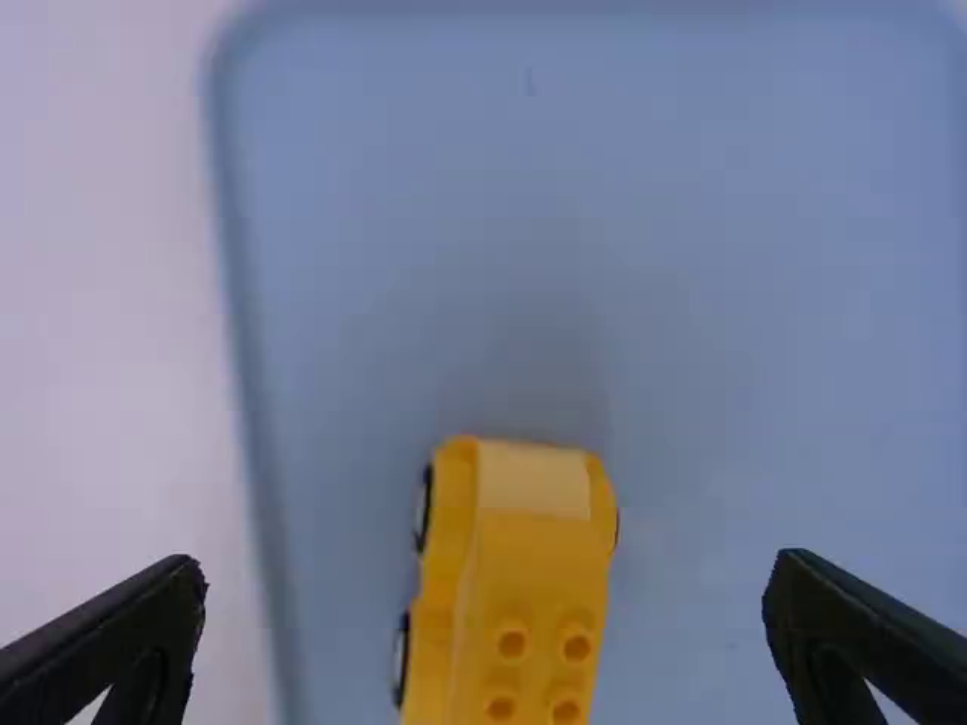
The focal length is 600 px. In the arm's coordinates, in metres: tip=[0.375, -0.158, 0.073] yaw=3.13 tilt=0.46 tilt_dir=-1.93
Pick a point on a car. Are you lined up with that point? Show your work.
Car: pixel (515, 535)
Spot straight below the gripper: (443, 479)
Gap right in the picture ≈ 0.015 m
Gap up in the picture ≈ -0.010 m
Picture right, in the arm's axes = (cos(yaw), sin(yaw)) = (cos(3.13), sin(3.13)) = (-1.000, 0.012)
Picture up, in the arm's axes = (-sin(yaw), cos(yaw)) = (-0.012, -1.000)
Move = gap right × picture right + gap up × picture up = 0.015 × (-1.000, 0.012) + (-0.010) × (-0.012, -1.000) = (-0.015, 0.010) m
New position = tip + move = (0.375, -0.158) + (-0.015, 0.010) = (0.360, -0.148) m
Length of the move = √((-0.015)² + 0.010²) = 0.018 m
Lined up (within 0.02 m)? 0.018 < 0.02, so yes
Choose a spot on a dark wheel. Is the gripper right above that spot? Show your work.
Dark wheel: pixel (401, 645)
Spot straight below the gripper: (443, 479)
Gap right in the picture ≈ -0.013 m
Gap up in the picture ≈ -0.059 m
Picture right, in the arm's axes = (cos(yaw), sin(yaw)) = (cos(3.13), sin(3.13)) = (-1.000, 0.012)
Picture up, in the arm's axes = (-sin(yaw), cos(yaw)) = (-0.012, -1.000)
Move = gap right × picture right + gap up × picture up = -0.013 × (-1.000, 0.012) + (-0.059) × (-0.012, -1.000) = (0.014, 0.059) m
New position = tip + move = (0.375, -0.158) + (0.014, 0.059) = (0.389, -0.099) m
Length of the move = √(0.014² + 0.059²) = 0.061 m
Lined up (within 0.02 m)? 0.061 ≥ 0.02, so no
